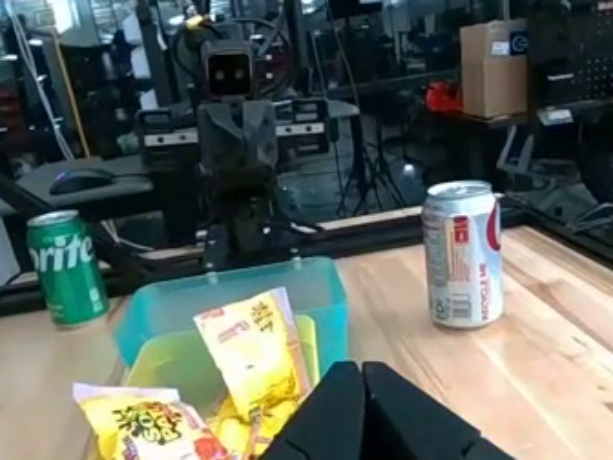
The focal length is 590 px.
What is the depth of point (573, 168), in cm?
347.6
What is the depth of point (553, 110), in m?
2.434
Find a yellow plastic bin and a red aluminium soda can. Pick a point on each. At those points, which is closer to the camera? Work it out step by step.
Yellow plastic bin: pixel (176, 364), depth ≈ 44.5 cm
Red aluminium soda can: pixel (458, 212), depth ≈ 49.0 cm
Comparison: 44.5 < 49.0
Closer: yellow plastic bin
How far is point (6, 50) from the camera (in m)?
3.363
